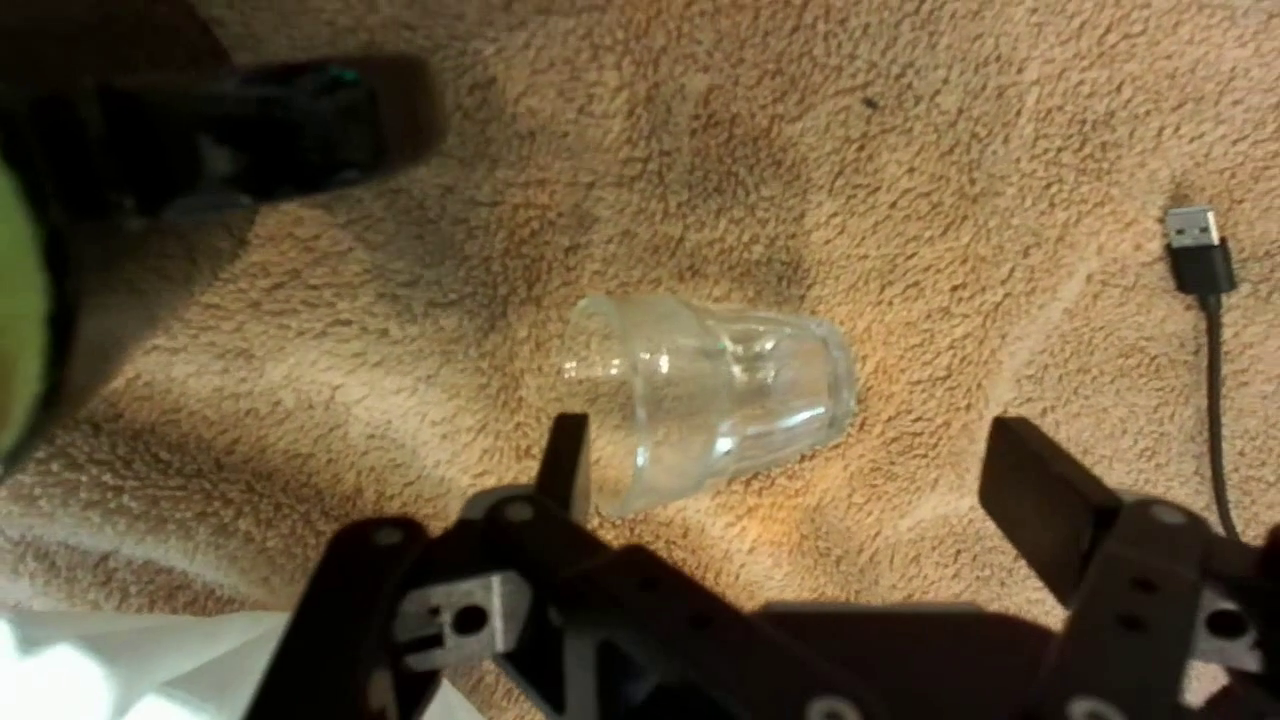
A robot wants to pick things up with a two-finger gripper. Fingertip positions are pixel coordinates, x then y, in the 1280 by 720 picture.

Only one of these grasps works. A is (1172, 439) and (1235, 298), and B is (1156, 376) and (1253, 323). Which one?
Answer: B

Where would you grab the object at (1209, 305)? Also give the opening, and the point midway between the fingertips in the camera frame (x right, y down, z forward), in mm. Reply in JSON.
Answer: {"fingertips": [[1169, 391], [1236, 352]], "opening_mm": 27, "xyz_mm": [186, 3, 245]}

